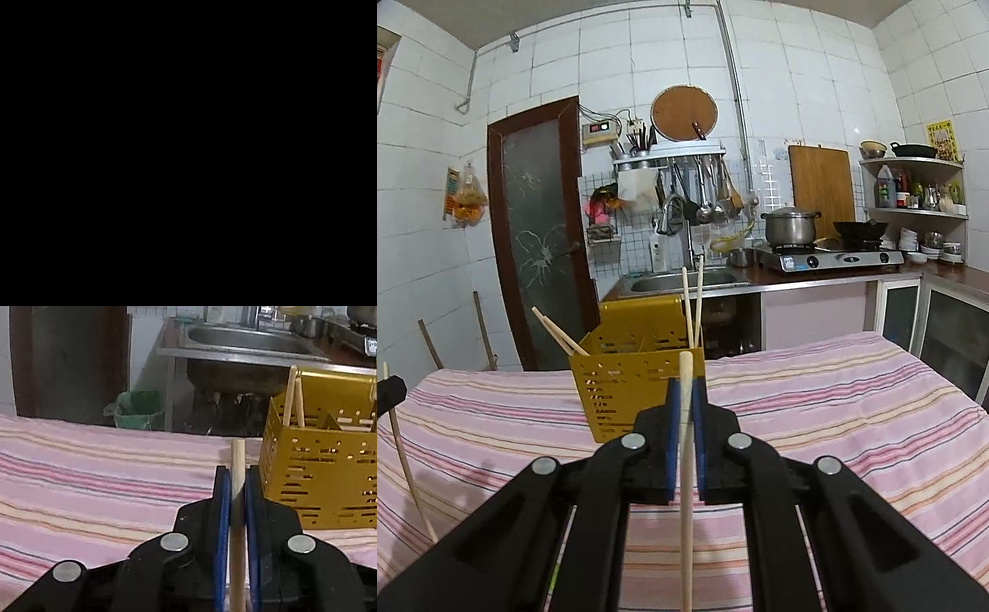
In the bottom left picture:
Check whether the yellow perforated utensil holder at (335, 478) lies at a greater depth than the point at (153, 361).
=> Nope.
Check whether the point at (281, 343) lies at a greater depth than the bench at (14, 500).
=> Yep.
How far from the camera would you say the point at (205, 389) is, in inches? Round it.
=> 47 inches.
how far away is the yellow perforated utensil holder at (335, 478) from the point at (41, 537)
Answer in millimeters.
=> 307 millimeters.
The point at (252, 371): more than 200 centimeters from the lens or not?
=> Nope.
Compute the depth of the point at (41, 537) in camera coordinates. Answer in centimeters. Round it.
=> 33 centimeters.
